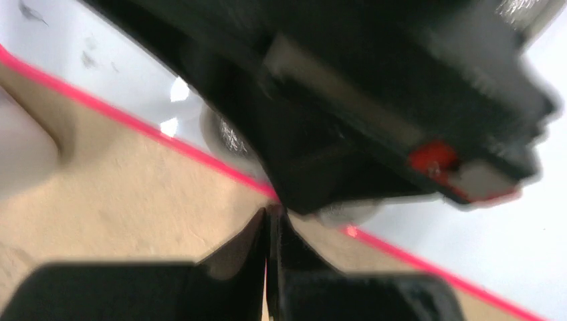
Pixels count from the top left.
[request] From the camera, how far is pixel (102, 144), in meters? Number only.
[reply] 0.143
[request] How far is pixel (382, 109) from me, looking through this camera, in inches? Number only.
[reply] 1.7
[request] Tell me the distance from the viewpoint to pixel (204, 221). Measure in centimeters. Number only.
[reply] 15.4
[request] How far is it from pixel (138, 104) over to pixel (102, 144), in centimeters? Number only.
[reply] 2.9
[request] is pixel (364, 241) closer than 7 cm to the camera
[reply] No.
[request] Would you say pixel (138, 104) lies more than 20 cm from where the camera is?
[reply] No.
